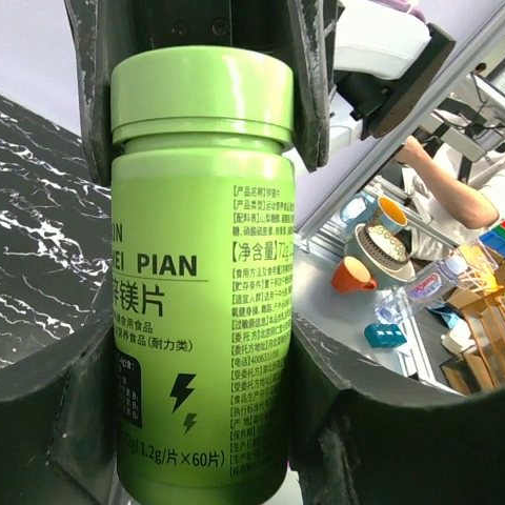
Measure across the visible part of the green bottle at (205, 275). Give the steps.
Physical size ≈ 4.5 cm
Endpoints: (114, 275), (291, 275)
Size in the image = 291 - 114 = 177 px
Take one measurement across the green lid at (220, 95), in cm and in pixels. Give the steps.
Physical size ≈ 4.4 cm
Endpoints: (111, 94), (292, 96)
Size in the image = √((292 - 111)² + (96 - 94)²) = 181 px
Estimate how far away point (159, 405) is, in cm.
10.0
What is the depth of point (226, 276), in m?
0.09
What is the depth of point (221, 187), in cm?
8.9
